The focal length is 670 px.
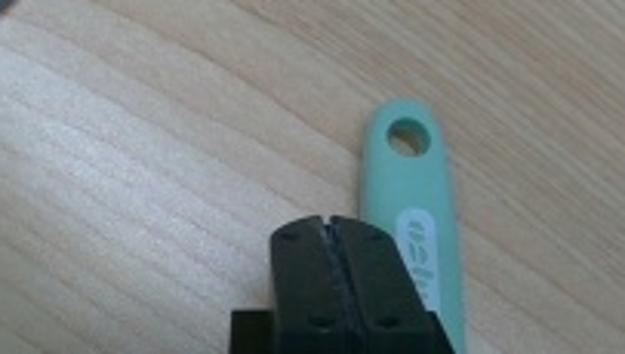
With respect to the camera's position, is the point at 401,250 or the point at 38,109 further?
the point at 38,109

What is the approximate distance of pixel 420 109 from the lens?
0.425ft

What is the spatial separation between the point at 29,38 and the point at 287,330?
85mm

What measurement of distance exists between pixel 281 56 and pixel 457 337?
0.064 m

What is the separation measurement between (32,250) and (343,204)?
56 mm

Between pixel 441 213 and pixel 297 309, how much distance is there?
4.3 centimetres

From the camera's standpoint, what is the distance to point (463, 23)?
142mm

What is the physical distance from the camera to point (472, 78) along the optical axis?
13.8cm

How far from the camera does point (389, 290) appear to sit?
0.083 metres

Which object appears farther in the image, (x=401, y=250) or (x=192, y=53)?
(x=192, y=53)

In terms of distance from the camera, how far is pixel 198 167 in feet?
0.403

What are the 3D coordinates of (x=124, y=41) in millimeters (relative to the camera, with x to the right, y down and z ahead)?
(-36, -26, 129)

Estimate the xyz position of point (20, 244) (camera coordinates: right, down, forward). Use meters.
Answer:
(-0.051, 0.012, 0.113)

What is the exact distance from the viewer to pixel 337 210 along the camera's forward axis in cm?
12.4

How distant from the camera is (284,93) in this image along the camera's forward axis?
0.429 ft

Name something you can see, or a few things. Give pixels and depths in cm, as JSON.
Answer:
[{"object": "teal handle", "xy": [420, 192], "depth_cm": 11.1}]

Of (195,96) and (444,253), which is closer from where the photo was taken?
(444,253)

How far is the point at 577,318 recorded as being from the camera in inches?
4.90
